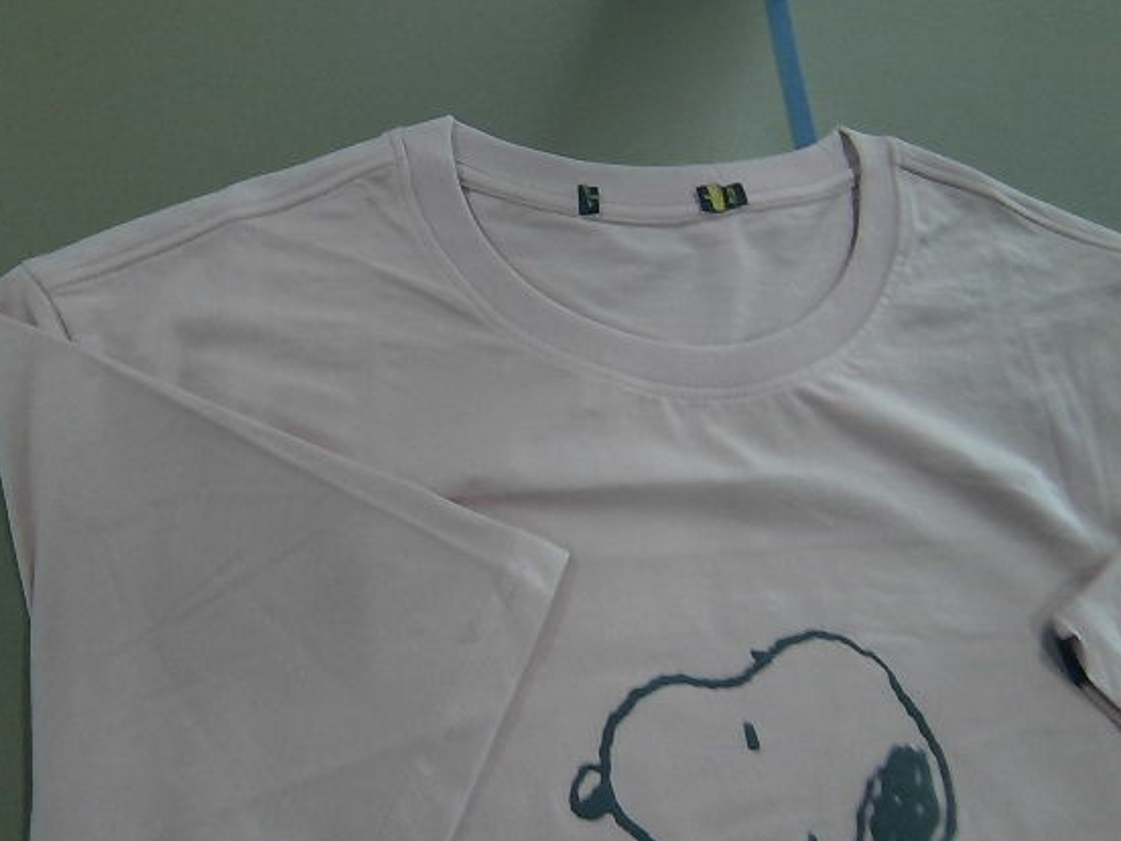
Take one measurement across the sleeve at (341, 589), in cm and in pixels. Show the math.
Actual span ≈ 15.9 cm
Opposite edges: (22, 591), (554, 588)
Span in the image = √((554 - 22)² + (591 - 588)²) = 532 px
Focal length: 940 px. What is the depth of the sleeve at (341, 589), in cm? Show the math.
Distance from the camera = focal length × actual span / span in the image = 940 × 15.9 / 532 = 28.1 cm
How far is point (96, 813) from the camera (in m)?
0.261
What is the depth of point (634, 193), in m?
0.353
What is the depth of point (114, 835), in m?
0.260
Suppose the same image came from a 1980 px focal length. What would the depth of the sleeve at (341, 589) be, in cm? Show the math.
Distance from the camera = focal length × actual span / span in the image = 1980 × 15.9 / 532 = 59.2 cm
